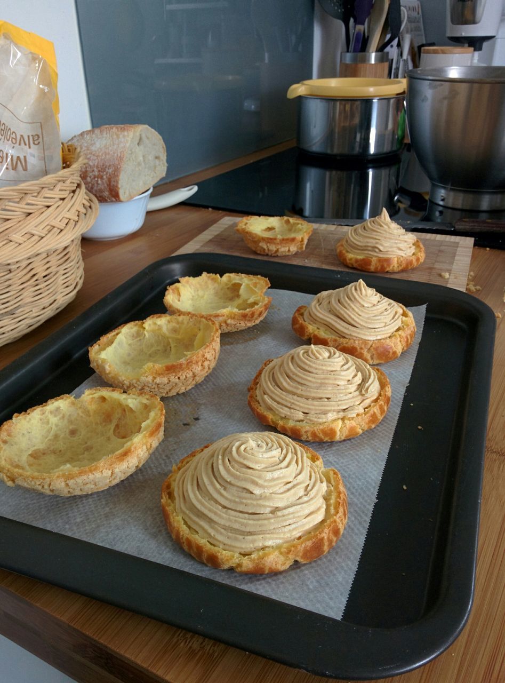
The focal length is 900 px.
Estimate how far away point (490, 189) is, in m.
0.725
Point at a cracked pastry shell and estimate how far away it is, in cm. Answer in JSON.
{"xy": [271, 553], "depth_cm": 40.9}
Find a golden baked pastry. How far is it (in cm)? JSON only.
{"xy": [254, 504], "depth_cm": 42.3}
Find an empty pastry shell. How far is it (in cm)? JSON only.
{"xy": [158, 354], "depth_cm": 53.7}
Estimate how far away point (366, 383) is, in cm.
49.5
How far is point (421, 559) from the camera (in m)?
0.414
